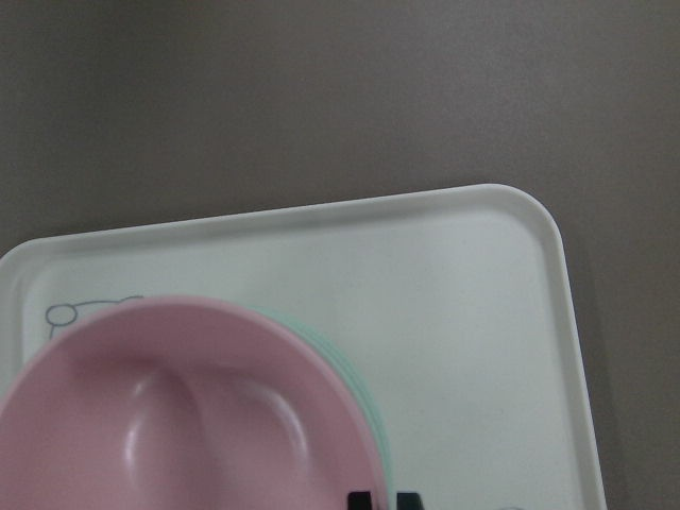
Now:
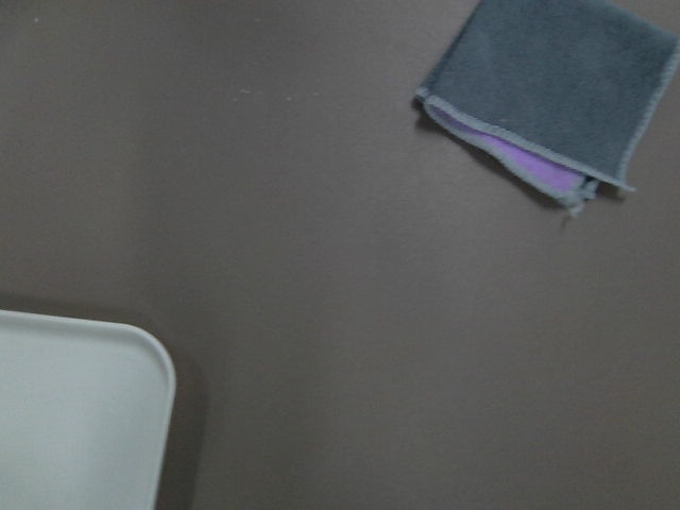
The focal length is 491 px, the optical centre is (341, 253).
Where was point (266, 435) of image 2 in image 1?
[658, 271]
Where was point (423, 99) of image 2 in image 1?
out of view
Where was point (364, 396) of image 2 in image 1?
out of view
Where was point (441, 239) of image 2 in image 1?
out of view
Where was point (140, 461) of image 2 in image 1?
[530, 326]
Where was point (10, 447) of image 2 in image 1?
[384, 343]
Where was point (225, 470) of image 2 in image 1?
[625, 316]
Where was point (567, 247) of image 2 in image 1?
out of view
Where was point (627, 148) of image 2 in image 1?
out of view
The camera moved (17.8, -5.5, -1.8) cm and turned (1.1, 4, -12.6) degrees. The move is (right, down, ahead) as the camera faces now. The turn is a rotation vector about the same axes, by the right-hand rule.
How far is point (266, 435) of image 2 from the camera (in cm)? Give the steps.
Same point in image 1: (658, 271)
Lens distortion: small
Corrected for the turn = (658, 271) rotated by (-1.1, -4, 12.6) degrees = (600, 342)
Parallax in x = 600 - 266 = 334 px
Pixels from centre = 600 - 341 = 259 px
Depth = (focal length * move right - pixels from centre * move ahead) / parallax = (491 * 17.8 - 259 * (-1.8)) / 334 = (8739.8 - (-466.2)) / 334 = 9206 / 334 = 27.6 cm
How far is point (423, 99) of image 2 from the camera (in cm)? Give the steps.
Same point in image 1: out of view, so can't triangulate
Estimated depth ~ 29.9 cm
